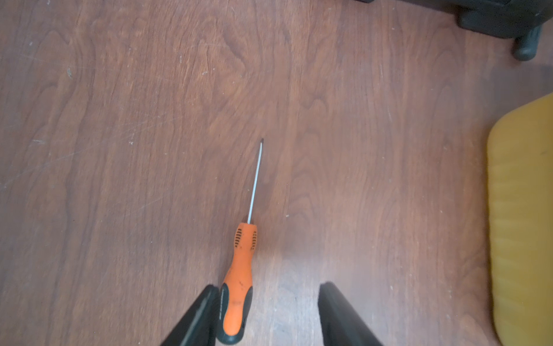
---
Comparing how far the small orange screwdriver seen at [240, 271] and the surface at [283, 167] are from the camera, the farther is the surface at [283, 167].
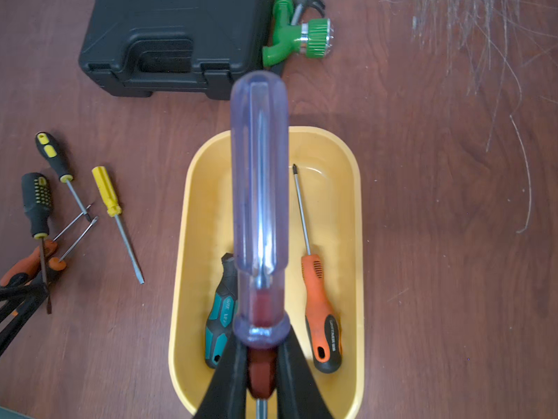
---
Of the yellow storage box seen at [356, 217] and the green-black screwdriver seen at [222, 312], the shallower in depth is the yellow storage box.
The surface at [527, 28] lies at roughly 29.3 cm from the camera.
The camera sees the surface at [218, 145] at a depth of 24.2 cm.
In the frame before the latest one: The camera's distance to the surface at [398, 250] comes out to 18.4 cm.
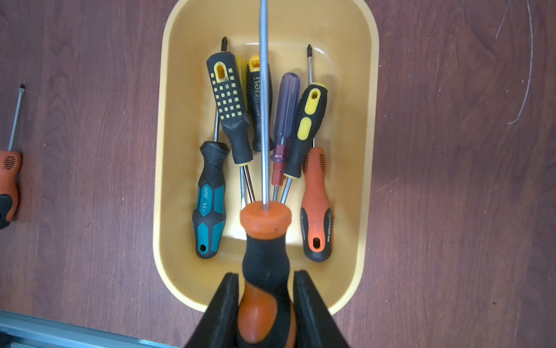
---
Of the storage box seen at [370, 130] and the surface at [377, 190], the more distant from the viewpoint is the surface at [377, 190].
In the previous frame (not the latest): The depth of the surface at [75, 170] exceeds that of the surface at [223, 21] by 6.1 cm.
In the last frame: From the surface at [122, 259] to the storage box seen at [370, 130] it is 28.5 cm.
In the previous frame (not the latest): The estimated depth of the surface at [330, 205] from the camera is 27.3 cm.
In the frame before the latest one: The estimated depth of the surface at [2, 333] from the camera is 22.5 cm.
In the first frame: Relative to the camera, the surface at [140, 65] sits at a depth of 18.4 cm.
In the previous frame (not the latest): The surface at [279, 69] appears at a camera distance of 30.5 cm.
